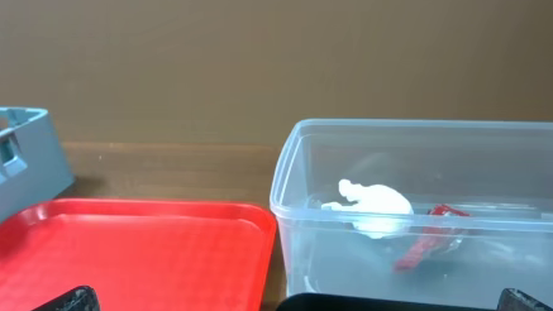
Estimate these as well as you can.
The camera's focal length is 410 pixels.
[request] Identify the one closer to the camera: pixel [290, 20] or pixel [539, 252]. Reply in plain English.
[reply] Of pixel [539, 252] and pixel [290, 20], the one nearer the lens is pixel [539, 252].
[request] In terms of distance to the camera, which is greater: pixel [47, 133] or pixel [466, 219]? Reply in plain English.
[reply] Of pixel [47, 133] and pixel [466, 219], the more distant from the viewpoint is pixel [47, 133].
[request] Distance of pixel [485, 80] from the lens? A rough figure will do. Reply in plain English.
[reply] Pixel [485, 80] has a depth from the camera of 547 mm.
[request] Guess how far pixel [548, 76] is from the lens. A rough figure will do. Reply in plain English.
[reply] The range from the camera to pixel [548, 76] is 530 mm.
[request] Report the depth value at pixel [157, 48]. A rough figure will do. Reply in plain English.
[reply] By my estimate, pixel [157, 48] is 610 mm from the camera.
